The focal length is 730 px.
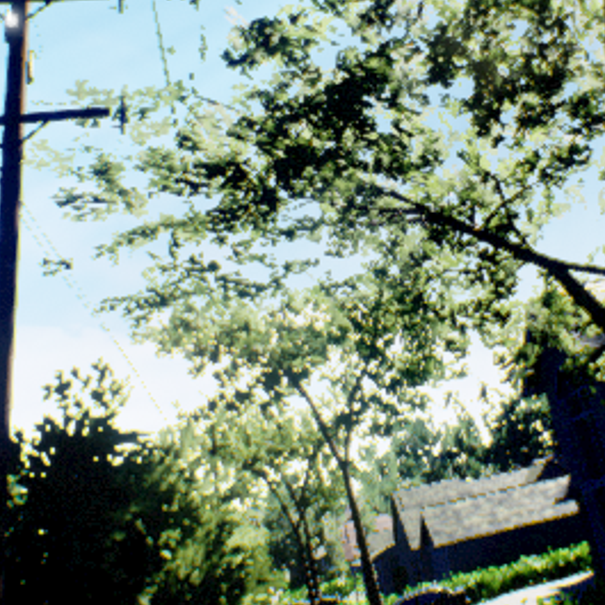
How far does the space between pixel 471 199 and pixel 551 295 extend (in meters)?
2.34

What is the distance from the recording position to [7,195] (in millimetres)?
8033

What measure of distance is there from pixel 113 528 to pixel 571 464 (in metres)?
17.4

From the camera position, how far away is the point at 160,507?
397 inches

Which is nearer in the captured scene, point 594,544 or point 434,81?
point 434,81

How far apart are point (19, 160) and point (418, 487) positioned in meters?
60.2

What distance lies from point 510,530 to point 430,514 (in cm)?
535

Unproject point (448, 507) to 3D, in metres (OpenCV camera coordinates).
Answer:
(10.03, 13.25, 51.79)

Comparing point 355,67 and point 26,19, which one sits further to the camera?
point 355,67

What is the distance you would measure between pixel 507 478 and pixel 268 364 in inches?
1558

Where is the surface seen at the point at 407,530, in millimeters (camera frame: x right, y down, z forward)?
(8412, 16832, 60159)

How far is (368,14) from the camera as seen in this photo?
378 inches

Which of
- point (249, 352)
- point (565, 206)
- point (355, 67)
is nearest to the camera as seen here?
point (355, 67)

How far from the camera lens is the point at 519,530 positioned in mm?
49355

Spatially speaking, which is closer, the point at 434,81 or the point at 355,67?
the point at 355,67

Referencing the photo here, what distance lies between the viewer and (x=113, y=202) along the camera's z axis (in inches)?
578

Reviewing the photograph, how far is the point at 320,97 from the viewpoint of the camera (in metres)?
11.8

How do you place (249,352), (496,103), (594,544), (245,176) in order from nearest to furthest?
(496,103) → (245,176) → (594,544) → (249,352)

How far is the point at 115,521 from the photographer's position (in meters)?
9.15

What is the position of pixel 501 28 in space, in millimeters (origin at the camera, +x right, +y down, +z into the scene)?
(2929, -4055, 10049)

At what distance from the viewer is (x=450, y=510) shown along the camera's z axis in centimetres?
5153

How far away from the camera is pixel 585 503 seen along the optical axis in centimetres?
2238

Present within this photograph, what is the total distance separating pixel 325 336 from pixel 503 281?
30312 millimetres
